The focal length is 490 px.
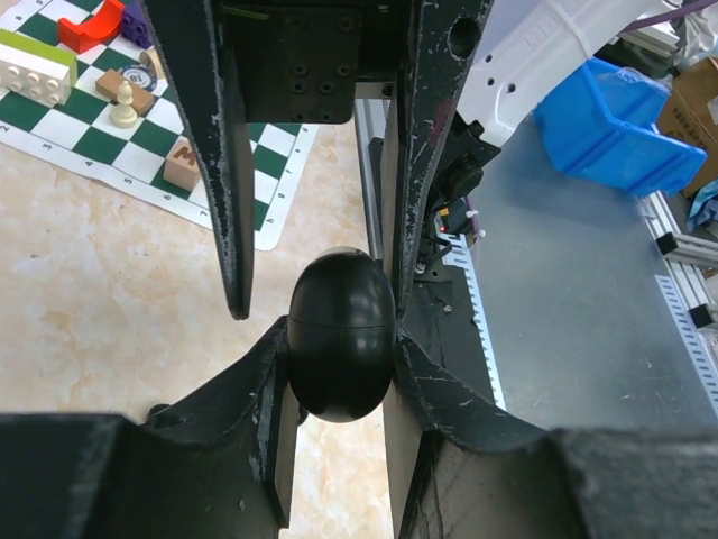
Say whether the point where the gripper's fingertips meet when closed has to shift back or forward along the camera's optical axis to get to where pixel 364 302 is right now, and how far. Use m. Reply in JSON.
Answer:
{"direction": "back", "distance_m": 0.045}

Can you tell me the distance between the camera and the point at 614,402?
0.56 m

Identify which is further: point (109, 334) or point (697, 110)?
point (697, 110)

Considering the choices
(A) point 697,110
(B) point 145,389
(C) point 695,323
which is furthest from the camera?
(A) point 697,110

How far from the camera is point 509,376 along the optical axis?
0.52 m

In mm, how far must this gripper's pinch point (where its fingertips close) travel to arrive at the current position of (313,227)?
367

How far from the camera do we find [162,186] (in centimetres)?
45.2

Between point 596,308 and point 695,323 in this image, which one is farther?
point 695,323

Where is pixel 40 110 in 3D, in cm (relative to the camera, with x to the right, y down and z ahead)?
(-29.6, -14.8, 43.5)

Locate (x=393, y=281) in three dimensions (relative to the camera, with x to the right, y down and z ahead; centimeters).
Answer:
(1.0, 0.3, 14.4)

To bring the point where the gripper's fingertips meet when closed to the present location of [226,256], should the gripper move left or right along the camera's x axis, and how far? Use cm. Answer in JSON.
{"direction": "left", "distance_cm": 3.2}

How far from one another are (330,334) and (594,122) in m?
0.73

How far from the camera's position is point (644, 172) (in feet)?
2.53

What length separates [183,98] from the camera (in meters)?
0.12

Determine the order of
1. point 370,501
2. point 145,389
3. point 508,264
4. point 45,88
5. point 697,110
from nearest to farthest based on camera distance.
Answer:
point 145,389, point 370,501, point 45,88, point 508,264, point 697,110

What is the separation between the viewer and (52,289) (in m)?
0.36

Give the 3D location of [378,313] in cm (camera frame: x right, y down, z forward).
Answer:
(0.4, 1.0, 10.5)

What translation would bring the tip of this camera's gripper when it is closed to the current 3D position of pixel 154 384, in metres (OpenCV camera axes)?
(-0.151, 0.069, 0.215)

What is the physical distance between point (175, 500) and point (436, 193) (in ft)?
1.54

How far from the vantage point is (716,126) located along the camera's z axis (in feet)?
8.70

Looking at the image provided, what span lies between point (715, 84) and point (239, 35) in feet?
10.95

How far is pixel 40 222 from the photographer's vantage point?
38.6 centimetres

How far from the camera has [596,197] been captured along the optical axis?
2.545 ft

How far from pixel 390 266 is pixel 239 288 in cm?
4.5

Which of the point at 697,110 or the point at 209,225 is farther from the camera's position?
the point at 697,110

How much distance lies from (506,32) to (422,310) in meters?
0.27

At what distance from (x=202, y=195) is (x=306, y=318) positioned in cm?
39.7
